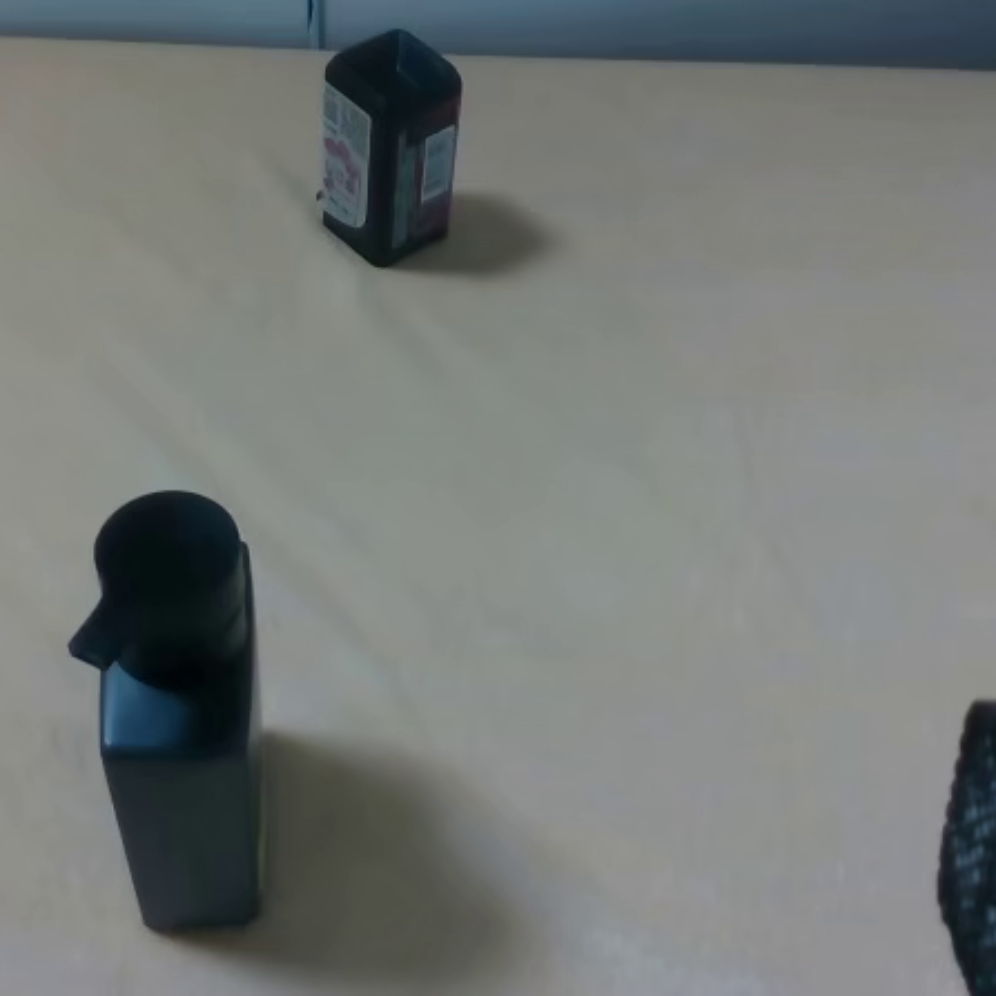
Side to side, the width of the bottle seen at (168, 633) is about 0.037 meters.
From the look of it, the bottle seen at (168, 633) is 0.300 meters from the camera.
